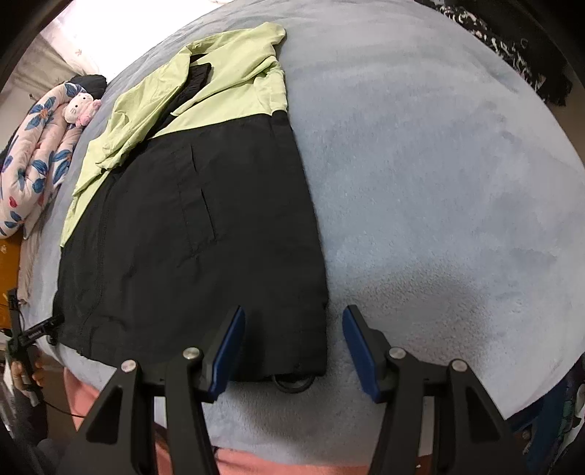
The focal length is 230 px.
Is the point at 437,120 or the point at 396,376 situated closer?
the point at 396,376

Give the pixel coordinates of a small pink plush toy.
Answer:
[80,109]

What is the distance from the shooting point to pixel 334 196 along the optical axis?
0.148 metres

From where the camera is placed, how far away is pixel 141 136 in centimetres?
24.5

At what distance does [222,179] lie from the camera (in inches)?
6.88

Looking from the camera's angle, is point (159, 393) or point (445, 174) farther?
point (445, 174)

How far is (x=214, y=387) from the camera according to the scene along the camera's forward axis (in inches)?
2.50

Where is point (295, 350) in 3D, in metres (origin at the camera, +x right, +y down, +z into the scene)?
(0.001, 0.056, 0.117)

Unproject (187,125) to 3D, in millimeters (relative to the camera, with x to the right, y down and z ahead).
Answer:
(-130, -156, 223)

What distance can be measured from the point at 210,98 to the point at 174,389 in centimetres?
30.0

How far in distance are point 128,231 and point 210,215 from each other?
0.123m

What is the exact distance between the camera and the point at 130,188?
8.83 inches

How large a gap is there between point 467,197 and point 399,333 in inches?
4.17

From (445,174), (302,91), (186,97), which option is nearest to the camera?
(445,174)

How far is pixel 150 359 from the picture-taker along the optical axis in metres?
0.146

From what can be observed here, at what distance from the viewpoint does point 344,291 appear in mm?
129

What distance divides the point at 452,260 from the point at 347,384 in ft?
0.323

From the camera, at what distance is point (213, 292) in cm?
15.0
